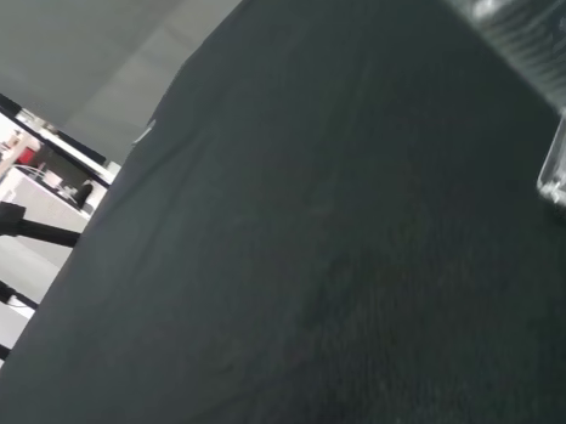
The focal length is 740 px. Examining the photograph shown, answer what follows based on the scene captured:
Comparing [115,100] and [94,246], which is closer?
[94,246]

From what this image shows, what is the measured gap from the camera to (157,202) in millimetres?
615

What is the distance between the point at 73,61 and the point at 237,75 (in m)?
1.805

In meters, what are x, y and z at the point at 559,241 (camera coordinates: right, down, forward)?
(0.073, 0.008, 0.202)

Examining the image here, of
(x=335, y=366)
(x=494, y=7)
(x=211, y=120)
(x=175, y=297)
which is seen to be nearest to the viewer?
(x=494, y=7)

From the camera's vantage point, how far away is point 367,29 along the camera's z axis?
1.479ft

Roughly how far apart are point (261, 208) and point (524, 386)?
23.5 centimetres

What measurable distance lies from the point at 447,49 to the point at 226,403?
0.183m

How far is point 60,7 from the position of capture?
2.191 metres

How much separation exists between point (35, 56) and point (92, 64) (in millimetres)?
200

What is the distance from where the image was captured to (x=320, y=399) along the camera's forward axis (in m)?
0.244

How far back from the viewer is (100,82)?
2367mm

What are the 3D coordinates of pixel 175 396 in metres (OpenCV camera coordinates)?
(-0.049, 0.084, 0.337)

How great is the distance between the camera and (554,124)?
0.238 metres

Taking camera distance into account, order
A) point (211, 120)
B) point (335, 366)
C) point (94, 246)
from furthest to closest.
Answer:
point (94, 246) → point (211, 120) → point (335, 366)

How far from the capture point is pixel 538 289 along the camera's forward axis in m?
0.197

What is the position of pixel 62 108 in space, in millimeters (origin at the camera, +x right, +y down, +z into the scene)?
(-752, -353, 2500)

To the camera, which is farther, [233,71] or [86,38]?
[86,38]

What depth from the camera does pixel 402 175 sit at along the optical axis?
29.6 centimetres

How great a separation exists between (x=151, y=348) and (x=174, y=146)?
1.110ft

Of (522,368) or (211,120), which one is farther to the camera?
(211,120)

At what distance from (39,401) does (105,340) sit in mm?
84

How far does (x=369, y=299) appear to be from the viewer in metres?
0.257
